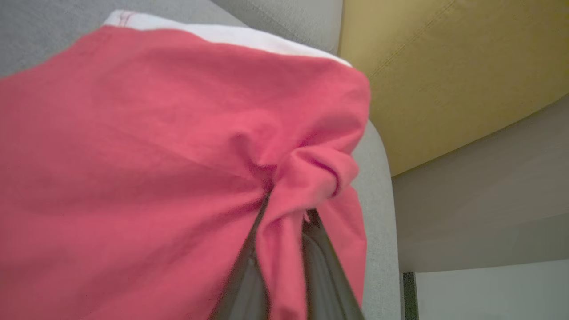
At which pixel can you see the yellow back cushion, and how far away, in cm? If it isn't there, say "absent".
x=444, y=66, 34 cm

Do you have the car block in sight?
No

